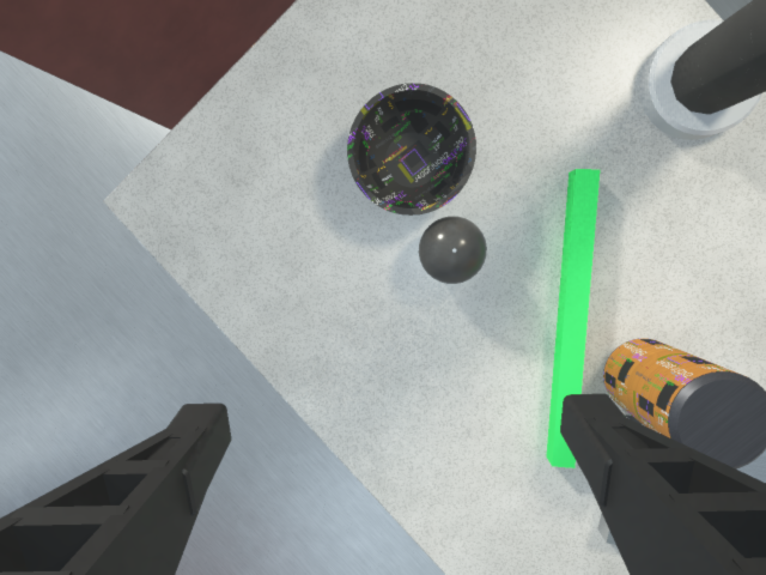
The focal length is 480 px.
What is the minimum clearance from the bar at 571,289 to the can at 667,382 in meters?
0.023
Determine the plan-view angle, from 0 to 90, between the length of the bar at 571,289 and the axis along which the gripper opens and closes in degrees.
86
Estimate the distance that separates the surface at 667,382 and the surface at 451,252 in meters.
0.175
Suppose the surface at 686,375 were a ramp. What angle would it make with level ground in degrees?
90
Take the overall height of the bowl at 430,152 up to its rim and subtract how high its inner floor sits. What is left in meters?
0.046
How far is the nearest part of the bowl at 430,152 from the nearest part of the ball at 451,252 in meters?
0.008
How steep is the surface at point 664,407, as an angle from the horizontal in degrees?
89
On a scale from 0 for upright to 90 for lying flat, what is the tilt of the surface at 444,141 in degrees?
47
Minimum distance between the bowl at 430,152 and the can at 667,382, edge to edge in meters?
0.193
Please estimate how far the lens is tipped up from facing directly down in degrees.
7
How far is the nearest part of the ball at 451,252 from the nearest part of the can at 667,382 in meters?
0.140
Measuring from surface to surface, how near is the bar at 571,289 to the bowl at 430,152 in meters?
0.087
